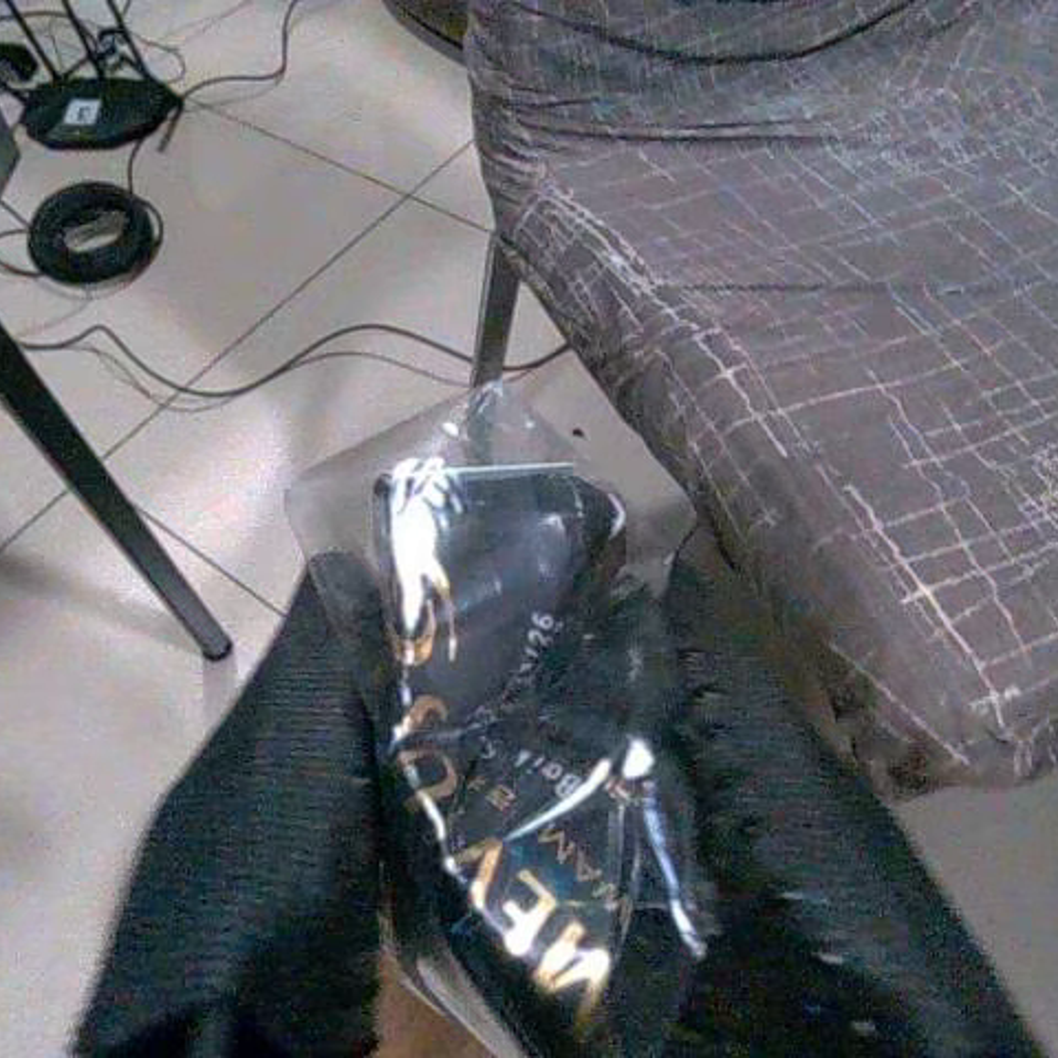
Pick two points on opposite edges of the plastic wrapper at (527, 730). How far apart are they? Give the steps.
Real span ≈ 2.4 cm
Edges: (379, 766), (675, 695)
Apparent span = √((675 - 379)² + (766 - 695)²) = 304 px
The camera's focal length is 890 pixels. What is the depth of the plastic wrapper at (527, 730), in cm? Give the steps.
Distance = focal length × real span / apparent span = 890 × 2.4 / 304 = 7.0 cm
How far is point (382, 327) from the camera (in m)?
0.99
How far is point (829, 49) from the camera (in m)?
0.54
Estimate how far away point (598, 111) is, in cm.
50.9
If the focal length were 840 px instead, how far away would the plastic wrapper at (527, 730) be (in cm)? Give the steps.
Distance = focal length × real span / apparent span = 840 × 2.4 / 304 = 6.6 cm
